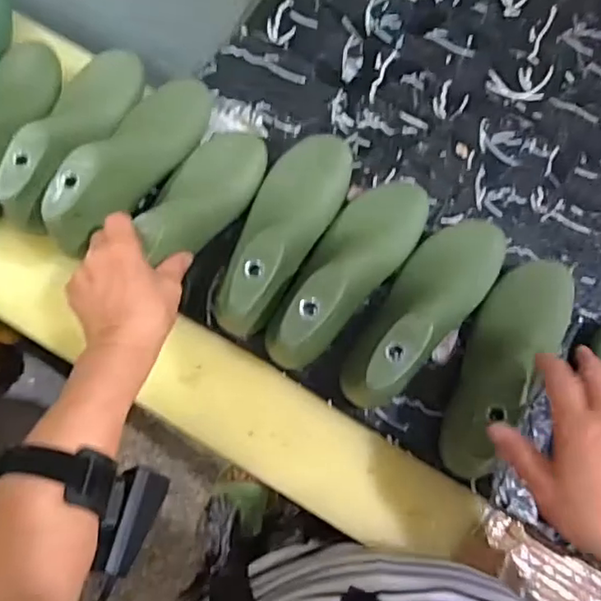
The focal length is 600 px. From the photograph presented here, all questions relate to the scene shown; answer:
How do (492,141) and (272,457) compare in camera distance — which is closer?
(272,457)

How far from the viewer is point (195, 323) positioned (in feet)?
1.792

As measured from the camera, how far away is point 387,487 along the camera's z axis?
1.689 feet

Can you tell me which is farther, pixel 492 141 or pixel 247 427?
pixel 492 141

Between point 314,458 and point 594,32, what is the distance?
533mm

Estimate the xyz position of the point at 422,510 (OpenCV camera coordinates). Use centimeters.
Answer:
(10.3, 17.8, 50.9)

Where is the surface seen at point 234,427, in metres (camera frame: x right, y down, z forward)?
(-0.057, 0.110, 0.522)

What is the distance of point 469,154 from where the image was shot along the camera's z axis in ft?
1.946

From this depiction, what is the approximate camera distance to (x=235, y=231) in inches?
21.94

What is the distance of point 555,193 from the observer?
0.584m

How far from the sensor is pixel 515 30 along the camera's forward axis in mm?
646

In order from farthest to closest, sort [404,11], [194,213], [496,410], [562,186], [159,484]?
[404,11] → [562,186] → [194,213] → [496,410] → [159,484]

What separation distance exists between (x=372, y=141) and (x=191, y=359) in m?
0.273

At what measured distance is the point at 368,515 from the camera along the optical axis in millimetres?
510

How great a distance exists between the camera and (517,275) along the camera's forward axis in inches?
20.97

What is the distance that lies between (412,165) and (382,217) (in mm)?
84

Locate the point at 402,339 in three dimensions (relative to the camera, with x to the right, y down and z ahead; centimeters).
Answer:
(7.7, 3.0, 45.6)

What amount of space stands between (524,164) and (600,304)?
153mm

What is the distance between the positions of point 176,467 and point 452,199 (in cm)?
82.0

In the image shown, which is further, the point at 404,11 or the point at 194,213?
the point at 404,11

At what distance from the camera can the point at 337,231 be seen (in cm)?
53.7

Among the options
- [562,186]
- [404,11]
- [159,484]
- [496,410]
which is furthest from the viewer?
[404,11]

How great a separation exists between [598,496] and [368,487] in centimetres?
20.7
